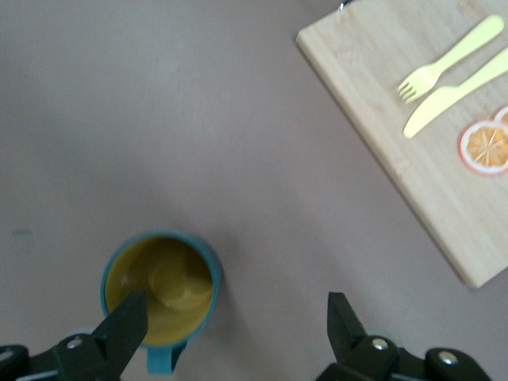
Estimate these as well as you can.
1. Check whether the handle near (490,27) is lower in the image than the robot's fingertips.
no
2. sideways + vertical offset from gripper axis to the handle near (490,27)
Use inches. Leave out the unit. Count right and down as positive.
10.8, -9.2
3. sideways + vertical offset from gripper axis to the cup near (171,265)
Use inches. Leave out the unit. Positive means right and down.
-3.0, 0.9
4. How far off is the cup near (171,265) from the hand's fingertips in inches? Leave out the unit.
6.5
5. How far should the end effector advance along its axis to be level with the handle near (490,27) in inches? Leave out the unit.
7.9
